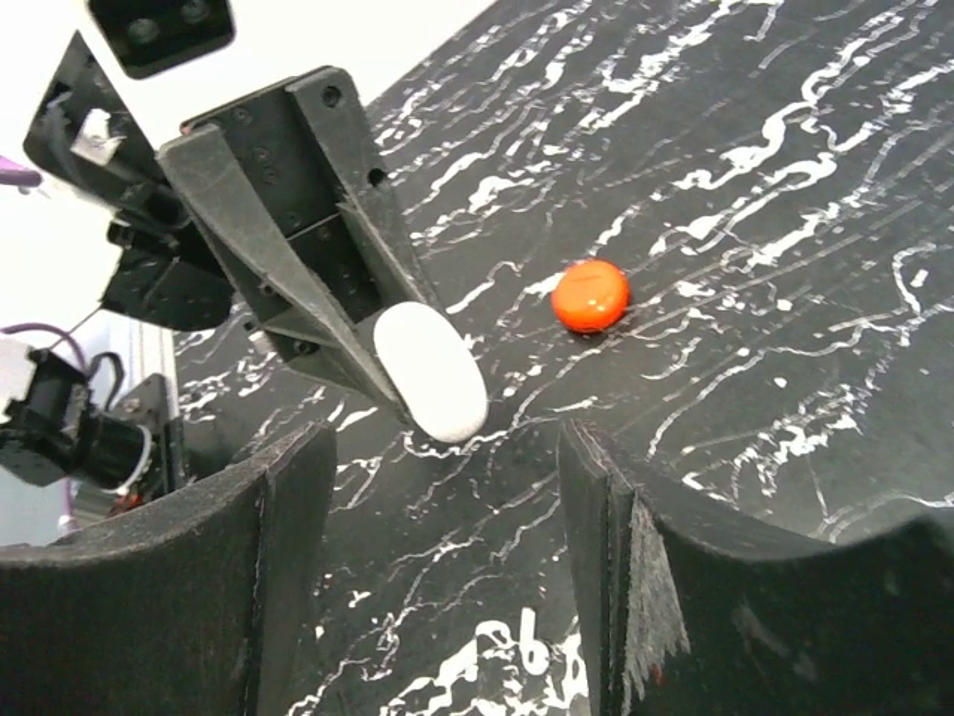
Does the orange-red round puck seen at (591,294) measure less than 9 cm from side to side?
Yes.

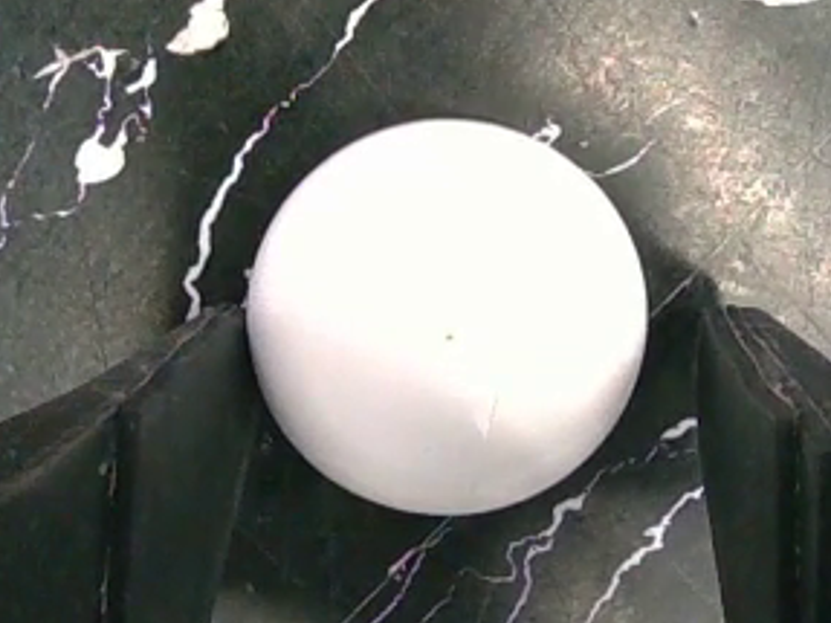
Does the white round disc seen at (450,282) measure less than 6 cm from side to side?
Yes.

